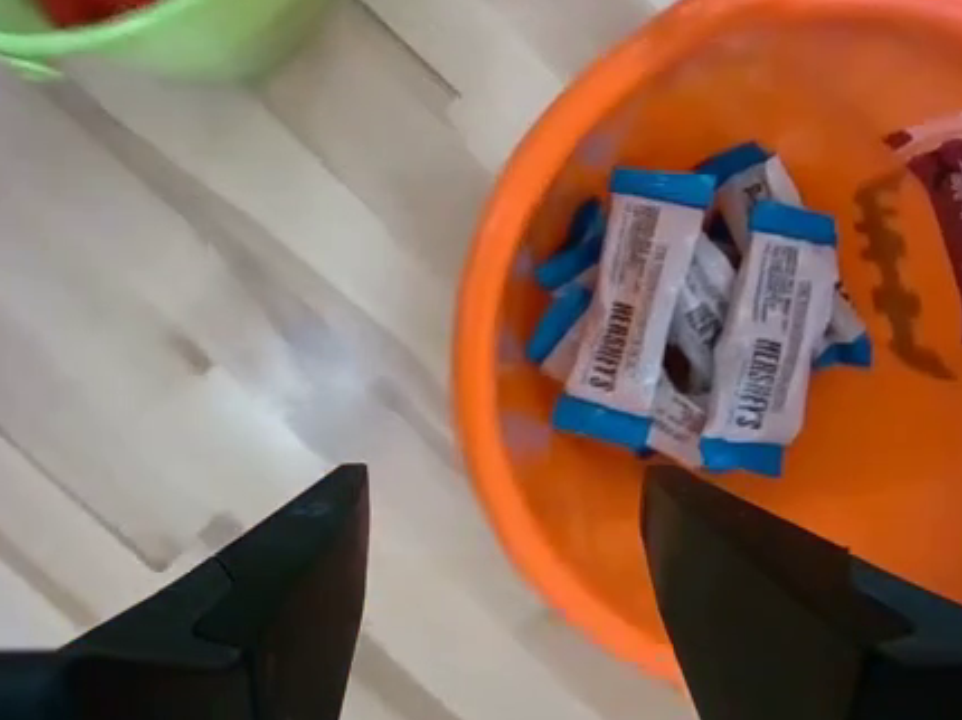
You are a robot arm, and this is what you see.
Sweeping a vertical line from the image's left edge toward its right, would it reach the round orange plastic pail near <954, 497> before the blue-and-white bar candies near <694, 318>?
Answer:
no
From which side of the photo should a sideways-moving cover start so that the blue-and-white bar candies near <694, 318> stays visible longer than the round orange plastic pail near <954, 497>, right or left?
Answer:
right
